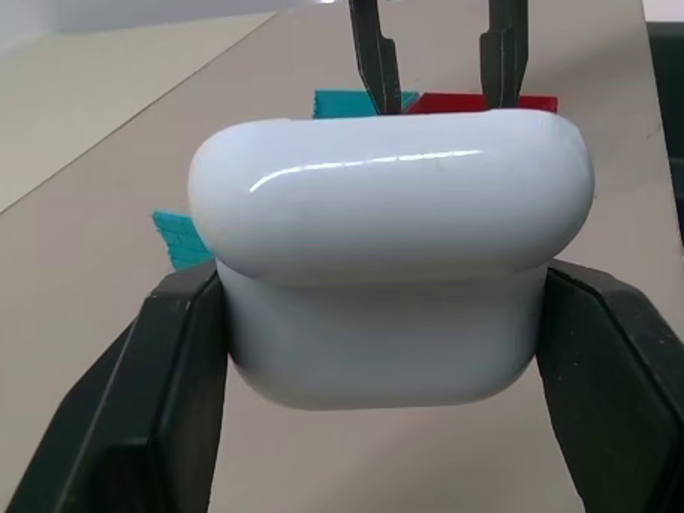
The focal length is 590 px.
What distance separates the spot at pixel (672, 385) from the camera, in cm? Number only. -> 6.5
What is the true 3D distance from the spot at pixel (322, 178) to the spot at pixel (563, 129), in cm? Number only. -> 3.0
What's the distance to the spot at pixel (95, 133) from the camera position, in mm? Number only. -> 458
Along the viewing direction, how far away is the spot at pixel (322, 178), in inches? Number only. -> 2.7
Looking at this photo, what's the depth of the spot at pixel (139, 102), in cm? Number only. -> 50.5
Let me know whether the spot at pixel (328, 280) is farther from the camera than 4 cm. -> yes
